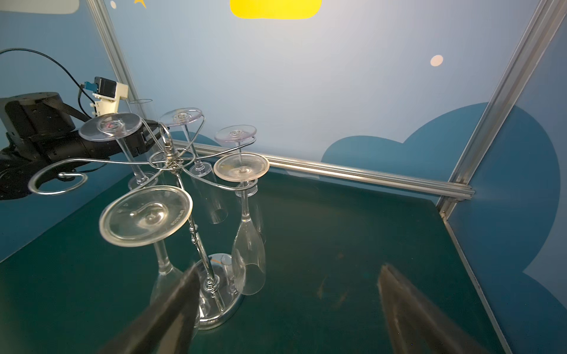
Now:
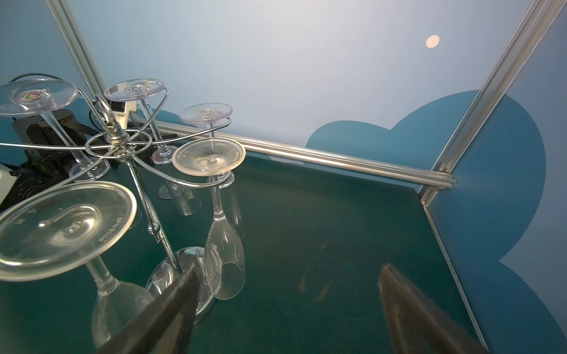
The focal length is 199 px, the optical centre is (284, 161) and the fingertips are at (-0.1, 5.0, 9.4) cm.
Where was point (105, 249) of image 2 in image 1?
[169, 234]
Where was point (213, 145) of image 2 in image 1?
[241, 159]
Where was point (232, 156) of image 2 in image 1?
[259, 167]
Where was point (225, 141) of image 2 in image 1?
[252, 155]
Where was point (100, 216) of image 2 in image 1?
[167, 210]
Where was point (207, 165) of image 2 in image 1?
[239, 174]
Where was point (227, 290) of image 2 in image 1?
[250, 287]
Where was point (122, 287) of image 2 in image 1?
[175, 271]
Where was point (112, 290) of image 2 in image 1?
[168, 272]
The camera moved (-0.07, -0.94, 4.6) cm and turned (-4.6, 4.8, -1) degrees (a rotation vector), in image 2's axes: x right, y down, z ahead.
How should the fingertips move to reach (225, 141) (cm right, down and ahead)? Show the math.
In image 1: (252, 155)
Lens distortion: small
Corrected for the turn = (252, 155) rotated by (4.6, -4.8, 1) degrees = (235, 138)
Shift in x = 235 - 225 = 10 px
Pixels from centre = 235 - 284 = -49 px
Depth = (focal length * move right - pixels from centre * move ahead) / shift = (199 * (-0.07) - (-49) * 4.6) / 10 = (-13.93 - (-225.4)) / 10 = 211.47 / 10 = 21.1 cm
Right of the camera = (x - centre x) * depth / focal length = (225 - 284) * 21.1 / 199 = -6.3 cm
Down from the camera = (y - centre y) * depth / focal length = (141 - 161) * 21.1 / 199 = -2.1 cm
From the fingertips = (right, down, depth) - fingertips = (-6.3, -2.1, 21.1) - (-0.1, 5.0, 9.4) = (-6.2, -7.1, 11.7) cm
Between the fingers? no
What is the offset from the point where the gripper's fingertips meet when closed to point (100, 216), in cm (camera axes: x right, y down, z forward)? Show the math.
In image 1: (167, 210)
Lens distortion: small
Corrected for the turn = (167, 210) rotated by (4.6, -4.8, 1) degrees = (145, 193)
Shift in x = 145 - 100 = 45 px
Pixels from centre = 145 - 284 = -139 px
Depth = (focal length * move right - pixels from centre * move ahead) / shift = (199 * (-0.07) - (-139) * 4.6) / 45 = (-13.93 - (-639.4)) / 45 = 625.47 / 45 = 13.9 cm
Right of the camera: about -12.9 cm
Down from the camera: about 3.6 cm
From the fingertips = (right, down, depth) - fingertips = (-12.9, 3.6, 13.9) - (-0.1, 5.0, 9.4) = (-12.8, -1.4, 4.5) cm
Between the fingers? no
